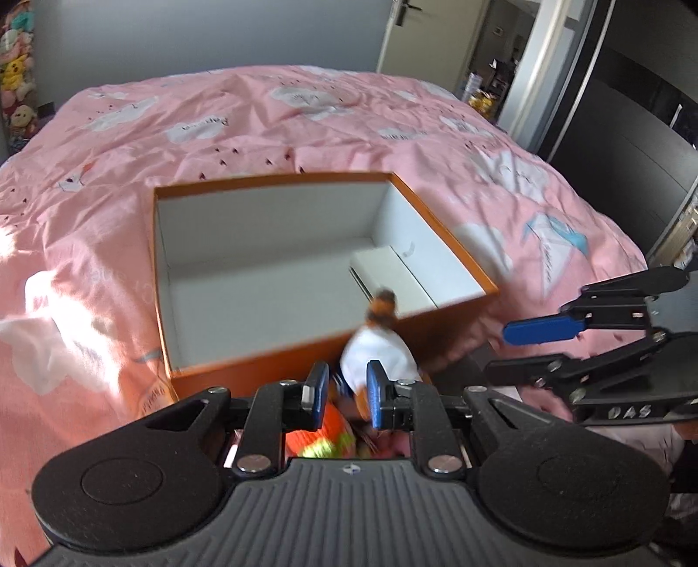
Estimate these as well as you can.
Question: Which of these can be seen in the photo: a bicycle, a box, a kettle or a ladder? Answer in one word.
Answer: Box

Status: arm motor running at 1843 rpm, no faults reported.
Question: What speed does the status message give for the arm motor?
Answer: The arm motor is running at 1843 rpm.

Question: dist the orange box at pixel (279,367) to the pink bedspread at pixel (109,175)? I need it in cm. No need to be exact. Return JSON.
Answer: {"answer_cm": 46}

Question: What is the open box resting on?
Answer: The open box is resting on the bed.

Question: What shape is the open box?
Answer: Rectangular, with an open top

